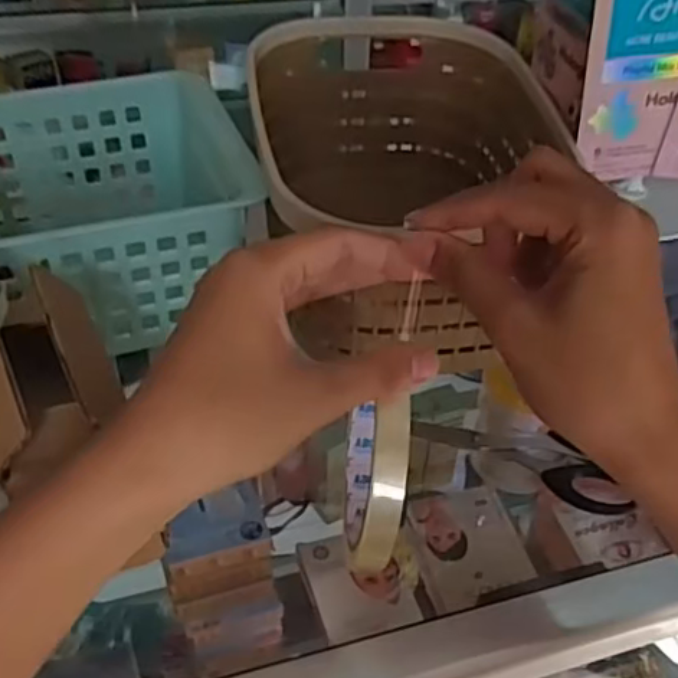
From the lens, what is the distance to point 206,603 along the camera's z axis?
495 mm

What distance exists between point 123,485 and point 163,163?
0.320 metres

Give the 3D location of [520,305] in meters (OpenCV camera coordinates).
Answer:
(0.064, -0.010, 0.287)

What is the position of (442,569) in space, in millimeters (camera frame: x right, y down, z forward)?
(76, 169, 569)

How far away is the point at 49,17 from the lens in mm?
1748

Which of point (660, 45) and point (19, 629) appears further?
point (660, 45)

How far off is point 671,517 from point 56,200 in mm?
399

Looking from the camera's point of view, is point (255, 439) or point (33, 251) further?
point (33, 251)

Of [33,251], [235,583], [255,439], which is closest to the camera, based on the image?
[255,439]

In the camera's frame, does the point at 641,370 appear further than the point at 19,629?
Yes

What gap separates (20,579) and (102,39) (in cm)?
172.7

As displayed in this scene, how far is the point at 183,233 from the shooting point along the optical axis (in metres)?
0.419

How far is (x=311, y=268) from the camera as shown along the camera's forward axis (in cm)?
30.2

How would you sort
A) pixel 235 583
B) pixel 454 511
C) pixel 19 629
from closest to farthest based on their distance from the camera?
pixel 19 629
pixel 235 583
pixel 454 511

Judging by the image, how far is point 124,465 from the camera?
0.821ft

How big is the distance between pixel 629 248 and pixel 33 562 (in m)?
0.213

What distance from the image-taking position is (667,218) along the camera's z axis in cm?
52.5

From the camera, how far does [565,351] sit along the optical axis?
0.912 ft

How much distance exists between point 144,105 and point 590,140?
252mm

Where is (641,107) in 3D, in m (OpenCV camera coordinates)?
(0.152, -0.111, 0.429)

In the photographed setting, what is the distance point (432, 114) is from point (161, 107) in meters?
0.174

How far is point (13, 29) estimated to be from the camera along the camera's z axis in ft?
5.737

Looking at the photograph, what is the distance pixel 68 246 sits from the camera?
1.313 feet
